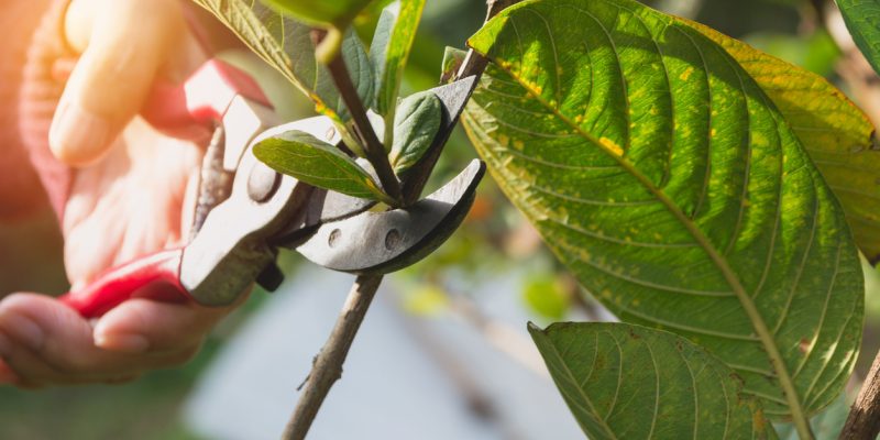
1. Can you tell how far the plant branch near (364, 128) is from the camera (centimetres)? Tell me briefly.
Maybe 32.3 centimetres.
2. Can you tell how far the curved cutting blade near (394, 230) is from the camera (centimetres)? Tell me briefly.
Maybe 37.9 centimetres.
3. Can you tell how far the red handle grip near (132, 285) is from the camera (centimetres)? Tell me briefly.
Maybe 48.6 centimetres.
